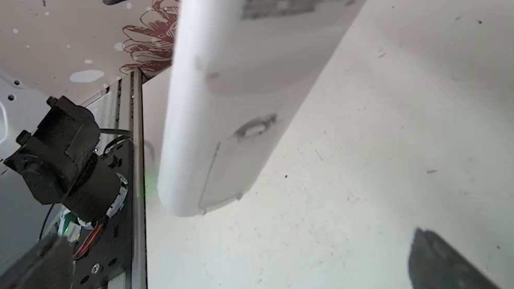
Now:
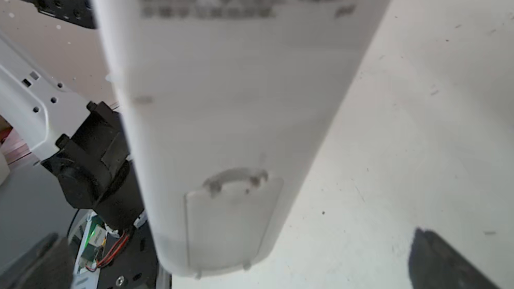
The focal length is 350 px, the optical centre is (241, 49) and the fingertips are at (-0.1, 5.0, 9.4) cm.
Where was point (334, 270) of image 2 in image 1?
[297, 224]
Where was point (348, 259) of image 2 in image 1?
[310, 215]
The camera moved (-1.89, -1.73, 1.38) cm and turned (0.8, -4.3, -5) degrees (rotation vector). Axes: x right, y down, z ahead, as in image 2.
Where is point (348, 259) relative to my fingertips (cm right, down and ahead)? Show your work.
Match in image 1: (310, 215)
Lens distortion: small
Without the rotation = (310, 215) rotated by (-0.8, 4.3, 5) degrees = (323, 230)
Shift in y = 230 - 259 = -29 px
Pixels from centre = 230 - 49 = 181 px
Depth = (focal length · move down - pixels from centre · move ahead) / shift = (350 · (-1.73) - 181 · 1.38) / (-29) = (-605.5 - 249.78) / (-29) = -855.28 / (-29) = 29.5 cm
Right of the camera ≈ 9.0 cm
Down from the camera ≈ 16.7 cm
Offset = (right, down, depth) - fingertips = (9.0, 16.7, 29.5) - (-0.1, 5.0, 9.4) = (9.1, 11.7, 20.1) cm
Between the fingers? no
